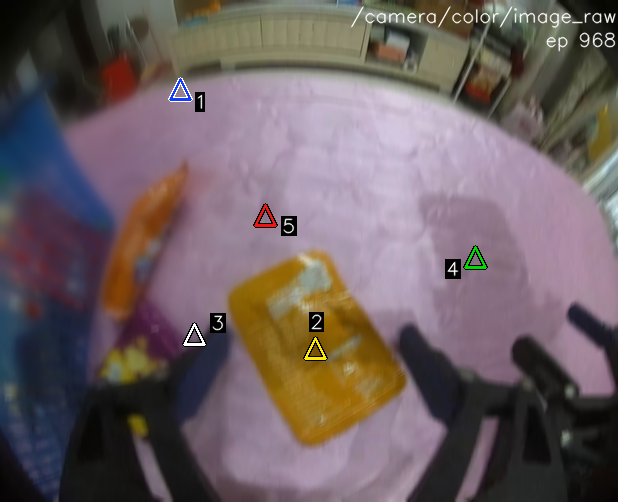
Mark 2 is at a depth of 11.3 cm.
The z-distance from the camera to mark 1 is 20.9 cm.
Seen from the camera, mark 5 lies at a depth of 14.5 cm.
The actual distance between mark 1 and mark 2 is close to 32.8 cm.
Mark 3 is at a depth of 11.5 cm.
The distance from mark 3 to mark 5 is 8.3 cm.
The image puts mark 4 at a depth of 14.3 cm.
